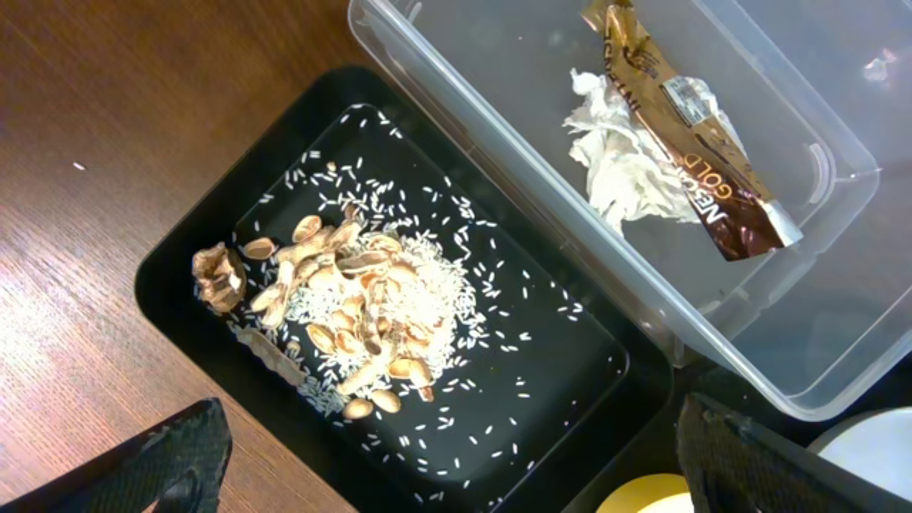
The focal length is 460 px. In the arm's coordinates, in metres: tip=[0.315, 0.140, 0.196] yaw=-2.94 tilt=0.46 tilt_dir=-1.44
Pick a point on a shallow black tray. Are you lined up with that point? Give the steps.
Shallow black tray: at (590, 365)
Going straight down, the gripper lands at: (444, 310)
Gap right in the picture ≈ 0.096 m
Gap up in the picture ≈ -0.036 m
Picture right, in the arm's axes = (cos(yaw), sin(yaw)) = (cos(-2.94), sin(-2.94)) = (-0.980, -0.200)
Picture up, in the arm's axes = (-sin(yaw), cos(yaw)) = (0.200, -0.980)
Move = gap right × picture right + gap up × picture up = 0.096 × (-0.980, -0.200) + (-0.036) × (0.200, -0.980) = (-0.101, 0.016) m
Goal = tip + move = (0.315, 0.140) + (-0.101, 0.016) = (0.214, 0.156) m
Distance to move = √((-0.101)² + 0.016²) = 0.102 m
Lined up (within 0.02 m)? 0.102 ≥ 0.02, so no
